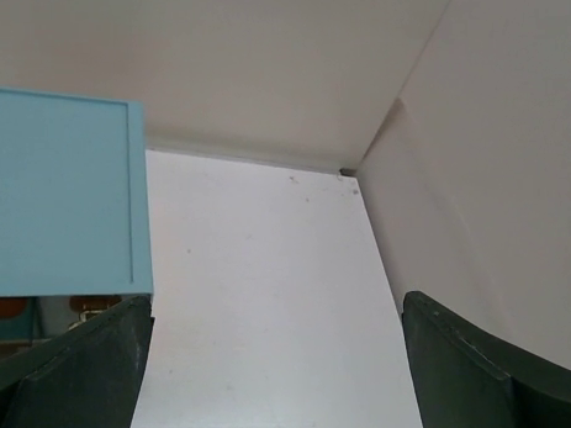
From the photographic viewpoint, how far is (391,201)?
0.688 metres

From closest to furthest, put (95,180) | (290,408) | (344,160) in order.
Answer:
(95,180) → (290,408) → (344,160)

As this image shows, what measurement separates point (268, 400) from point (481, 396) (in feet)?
1.433

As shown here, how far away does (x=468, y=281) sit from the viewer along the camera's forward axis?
520 mm

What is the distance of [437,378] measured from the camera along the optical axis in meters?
0.111

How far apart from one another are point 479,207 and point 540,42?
6.66 inches

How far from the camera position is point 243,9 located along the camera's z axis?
0.579 meters

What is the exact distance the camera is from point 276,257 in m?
0.620

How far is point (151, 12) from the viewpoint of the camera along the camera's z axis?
1.866 feet

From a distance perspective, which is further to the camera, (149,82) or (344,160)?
(344,160)

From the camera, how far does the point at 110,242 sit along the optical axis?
38.7 centimetres

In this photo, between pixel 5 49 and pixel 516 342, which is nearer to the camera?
pixel 516 342

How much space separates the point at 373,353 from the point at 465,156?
0.250m

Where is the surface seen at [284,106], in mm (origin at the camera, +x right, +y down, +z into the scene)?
(-2, -149, 691)

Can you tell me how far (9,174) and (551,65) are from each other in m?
0.484

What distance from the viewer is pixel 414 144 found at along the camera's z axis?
2.129 feet

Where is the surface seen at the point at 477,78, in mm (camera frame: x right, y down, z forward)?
(213, -150, 543)

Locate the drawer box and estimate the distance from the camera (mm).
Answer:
[32,206], 388 mm
